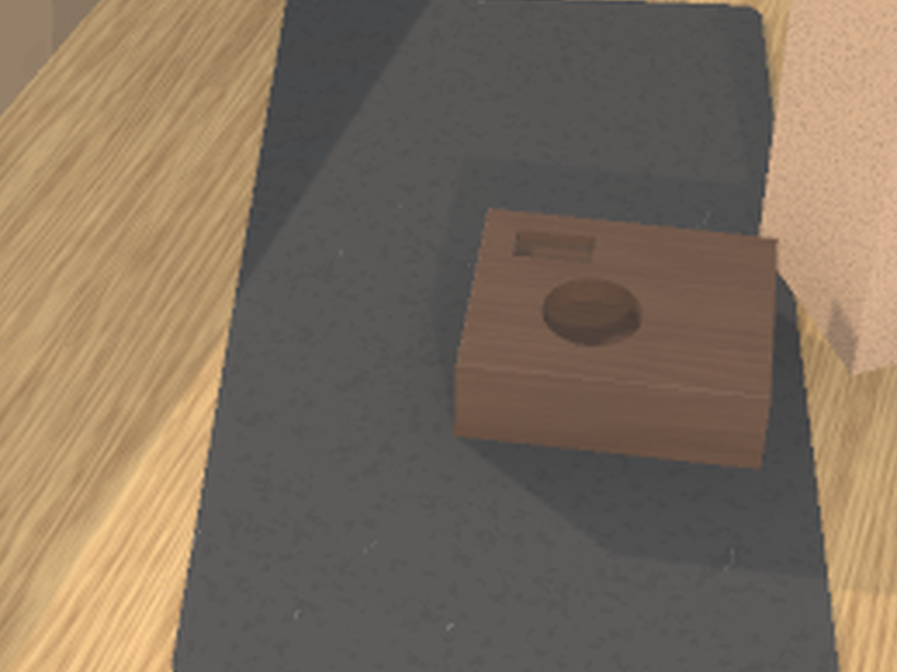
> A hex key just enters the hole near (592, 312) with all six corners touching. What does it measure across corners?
roughly 4 cm
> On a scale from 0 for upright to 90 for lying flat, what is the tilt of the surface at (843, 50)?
roughly 0°
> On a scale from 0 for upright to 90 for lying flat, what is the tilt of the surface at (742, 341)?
roughly 90°
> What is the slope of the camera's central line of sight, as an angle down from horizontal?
roughly 43°
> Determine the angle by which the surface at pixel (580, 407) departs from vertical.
roughly 0°
